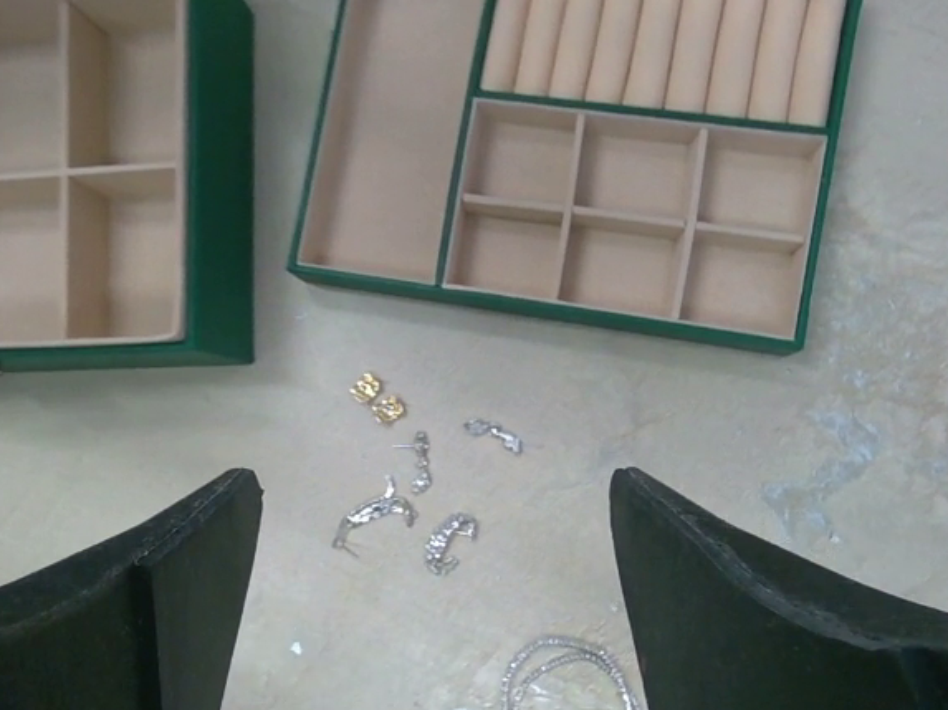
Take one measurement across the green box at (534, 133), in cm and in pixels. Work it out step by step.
Actual size ~ 21.4 cm
Edges: (322, 101), (830, 179)
Apparent size = sqrt((830 - 322)**2 + (179 - 101)**2) = 514 px
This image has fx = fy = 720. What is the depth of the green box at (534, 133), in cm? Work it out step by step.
Distance = focal length * actual size / apparent size = 720 * 21.4 / 514 = 30.0 cm
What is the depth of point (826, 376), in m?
0.299
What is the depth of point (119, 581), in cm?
8.7
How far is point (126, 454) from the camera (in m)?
0.346
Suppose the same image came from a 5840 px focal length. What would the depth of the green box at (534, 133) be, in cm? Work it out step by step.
Distance = focal length * actual size / apparent size = 5840 * 21.4 / 514 = 243.1 cm
